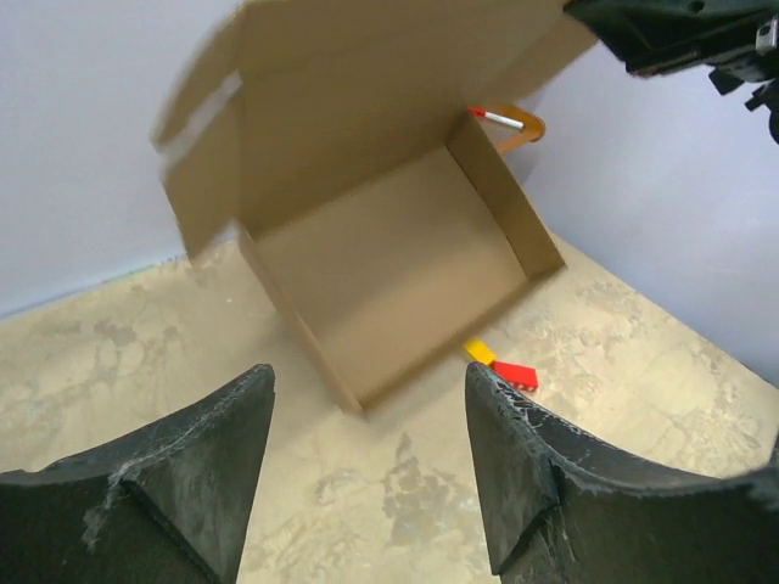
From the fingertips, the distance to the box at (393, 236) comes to 38 cm.
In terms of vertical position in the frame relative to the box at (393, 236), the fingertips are further down.
